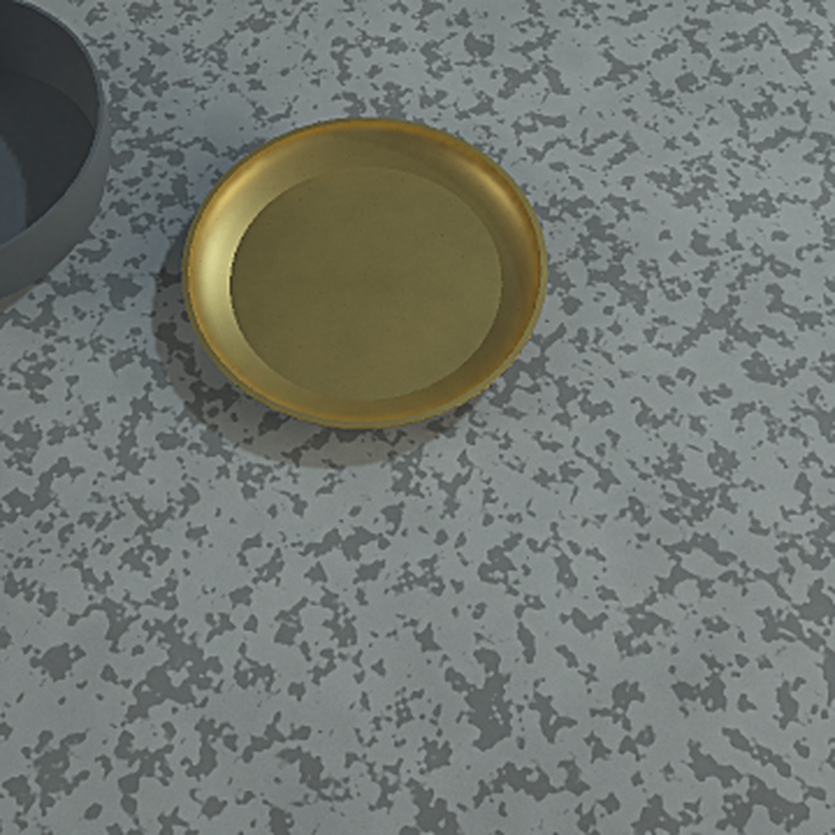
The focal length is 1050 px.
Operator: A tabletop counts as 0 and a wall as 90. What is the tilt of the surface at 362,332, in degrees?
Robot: 0
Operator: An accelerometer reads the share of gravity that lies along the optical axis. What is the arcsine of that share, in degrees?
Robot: 65
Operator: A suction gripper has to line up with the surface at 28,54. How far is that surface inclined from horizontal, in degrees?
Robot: 72
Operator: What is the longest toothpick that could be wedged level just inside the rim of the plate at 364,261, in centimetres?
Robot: 14
